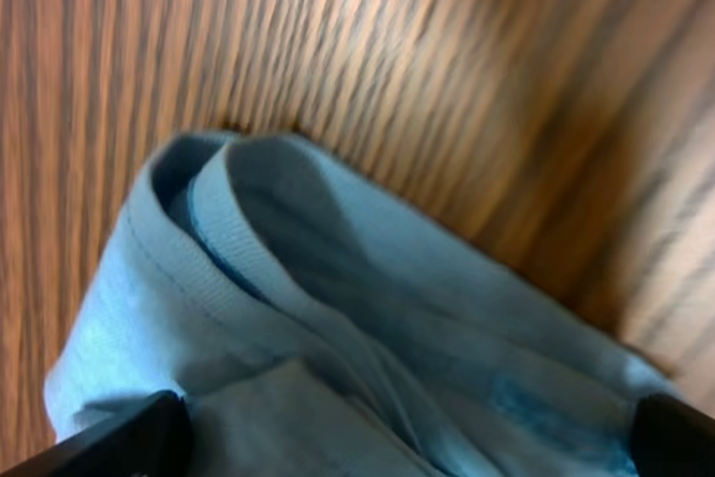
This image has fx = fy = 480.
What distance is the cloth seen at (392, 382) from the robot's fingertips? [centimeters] 0.8 centimeters
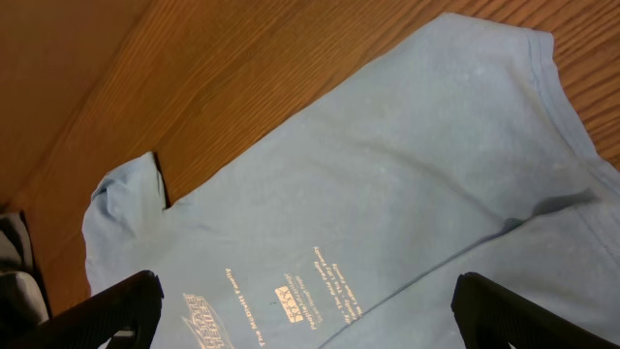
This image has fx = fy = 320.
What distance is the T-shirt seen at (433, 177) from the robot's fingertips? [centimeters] 21.2 centimeters
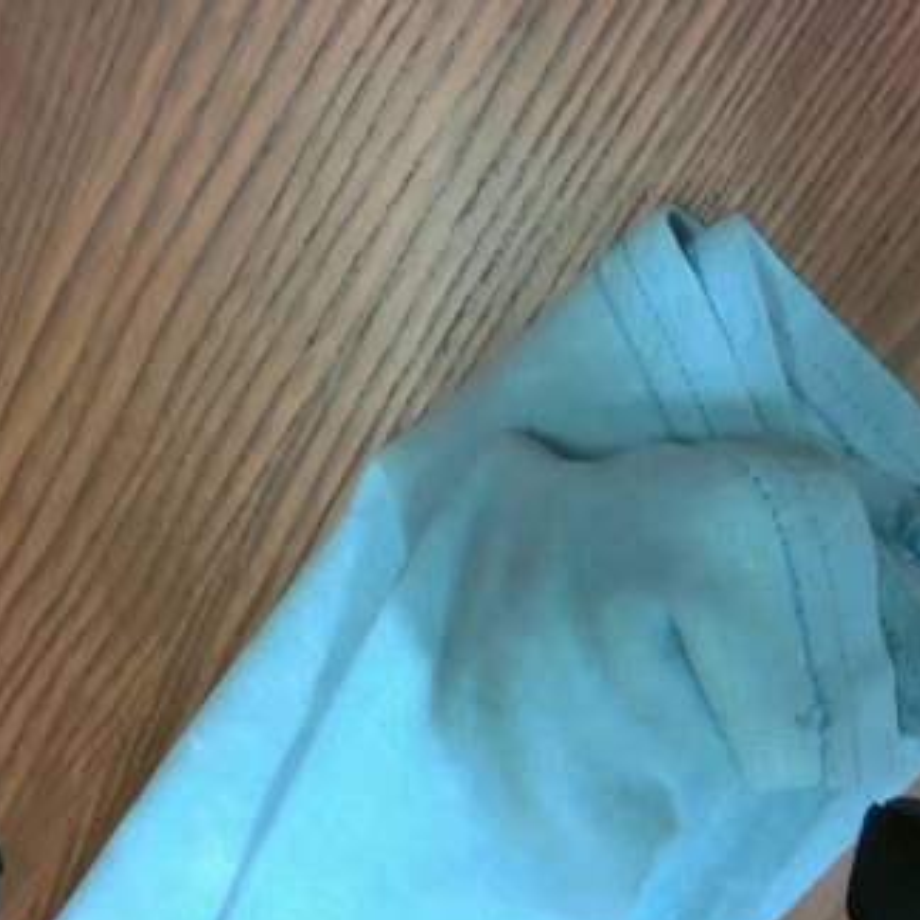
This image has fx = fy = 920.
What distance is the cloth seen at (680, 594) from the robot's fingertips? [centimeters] 8.0 centimeters
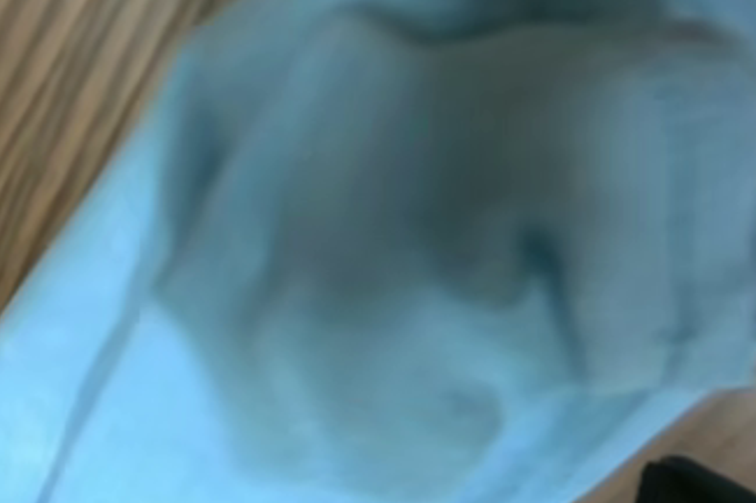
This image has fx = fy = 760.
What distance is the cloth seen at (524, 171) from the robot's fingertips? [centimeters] 5.7 centimeters
